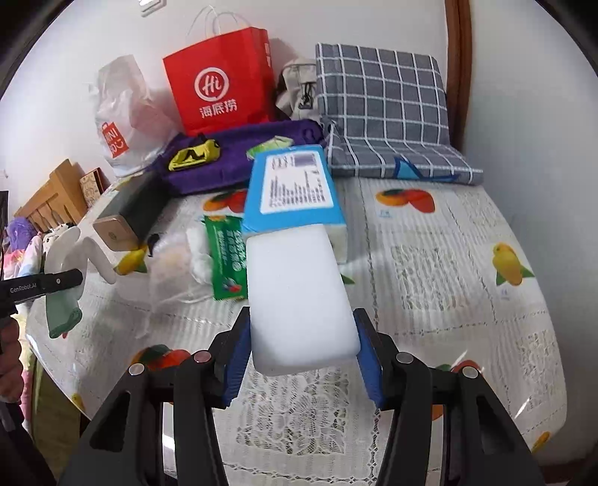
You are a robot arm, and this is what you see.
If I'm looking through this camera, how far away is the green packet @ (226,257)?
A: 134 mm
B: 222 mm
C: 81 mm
B
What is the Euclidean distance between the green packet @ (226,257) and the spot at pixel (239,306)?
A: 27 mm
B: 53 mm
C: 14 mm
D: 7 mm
B
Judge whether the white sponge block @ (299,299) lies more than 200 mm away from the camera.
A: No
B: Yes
A
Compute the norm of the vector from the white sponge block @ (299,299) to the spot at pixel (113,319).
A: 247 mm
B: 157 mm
A
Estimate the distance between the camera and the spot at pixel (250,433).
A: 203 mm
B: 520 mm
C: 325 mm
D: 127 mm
D
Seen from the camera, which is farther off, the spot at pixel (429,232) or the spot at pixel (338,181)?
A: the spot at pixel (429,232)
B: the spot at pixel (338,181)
B
